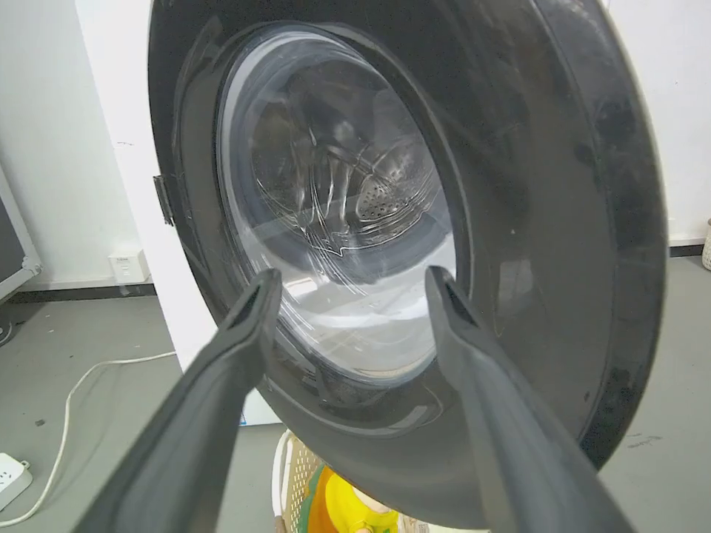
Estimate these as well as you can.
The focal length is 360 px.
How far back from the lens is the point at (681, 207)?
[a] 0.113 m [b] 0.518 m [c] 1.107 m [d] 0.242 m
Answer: c
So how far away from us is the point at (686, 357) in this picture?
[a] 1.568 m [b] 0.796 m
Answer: b
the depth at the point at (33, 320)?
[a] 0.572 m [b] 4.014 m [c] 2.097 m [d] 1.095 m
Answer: d
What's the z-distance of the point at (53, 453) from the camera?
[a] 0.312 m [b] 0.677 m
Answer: b
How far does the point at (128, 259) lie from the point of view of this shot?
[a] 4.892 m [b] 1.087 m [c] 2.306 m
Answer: b
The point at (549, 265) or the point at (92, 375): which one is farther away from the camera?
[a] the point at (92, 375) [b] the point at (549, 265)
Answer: a
